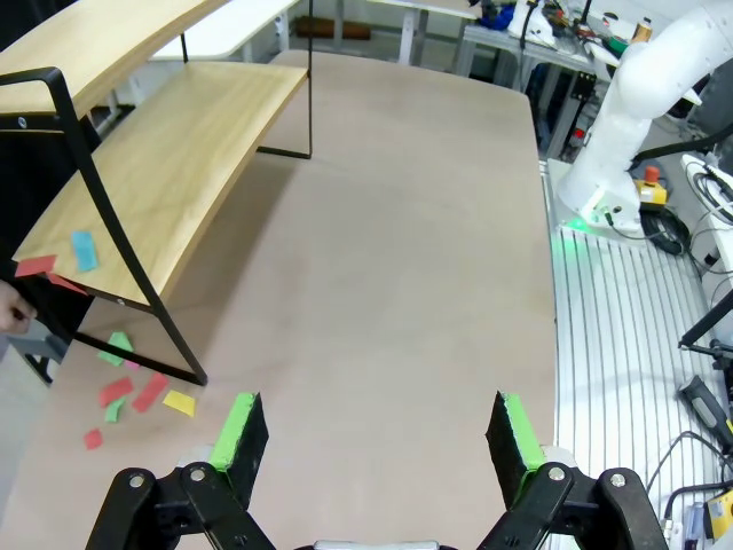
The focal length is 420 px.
depth of the spot at pixel (621, 313)
Answer in a sentence.
I'd estimate 71 cm.

Find the depth of the spot at pixel (348, 517). Tell me briefly.
About 36 cm.

How much distance separates the camera from the spot at pixel (191, 136)? Answer in a sentence.
That's 42 cm.

I need the actual distance from the spot at pixel (687, 496) to the spot at pixel (387, 423), not the on-screen one. Tell me briefly.
roughly 57 cm

Is the spot at pixel (387, 423) less than 25 cm out from the lens?
no

Please give distance of the spot at pixel (63, 158) from the spot at pixel (348, 517). Tell me briefly.
Just about 60 cm.

